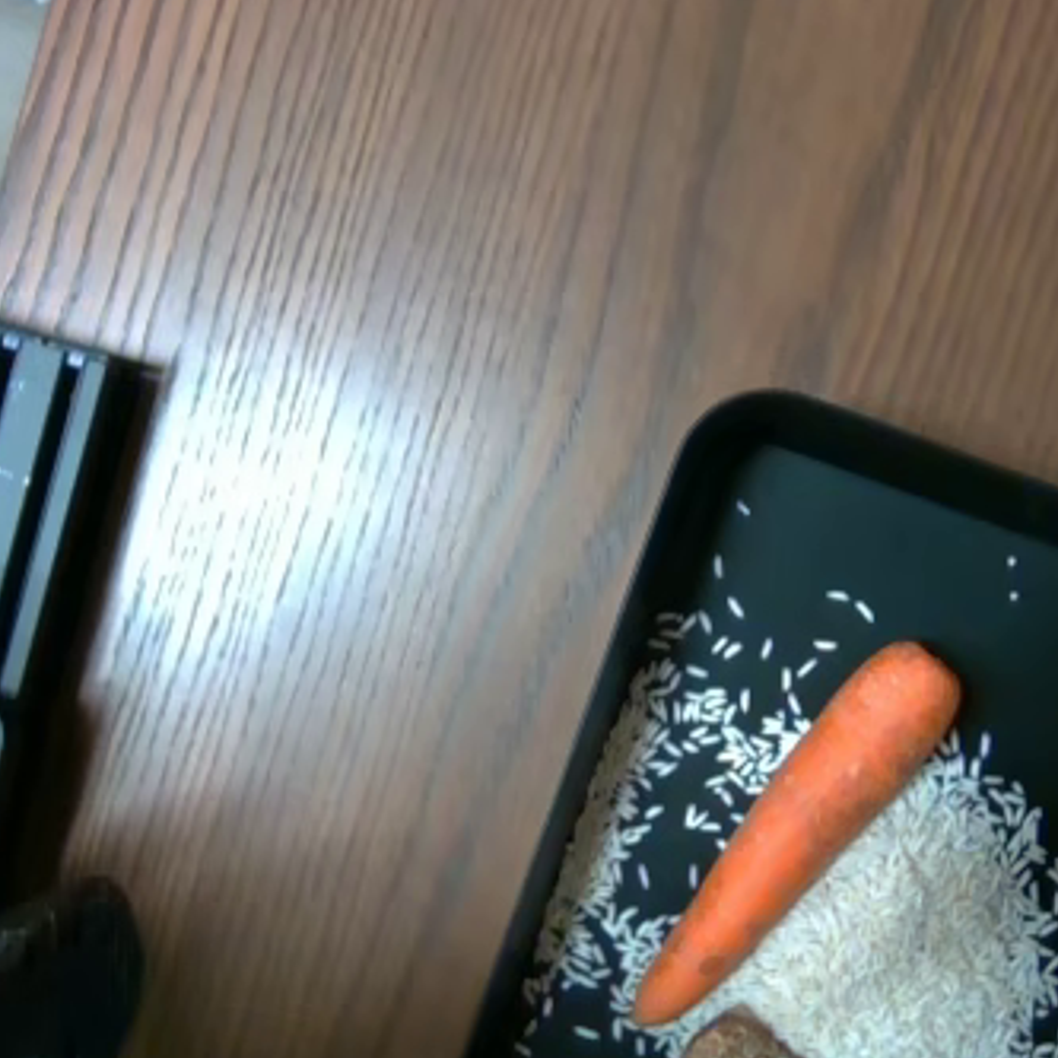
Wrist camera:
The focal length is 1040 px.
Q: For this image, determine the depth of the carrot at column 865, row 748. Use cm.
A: I'd say 28 cm.
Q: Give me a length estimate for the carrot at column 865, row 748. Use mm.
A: I'd put the carrot at column 865, row 748 at 134 mm.
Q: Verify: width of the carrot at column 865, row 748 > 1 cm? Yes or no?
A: yes
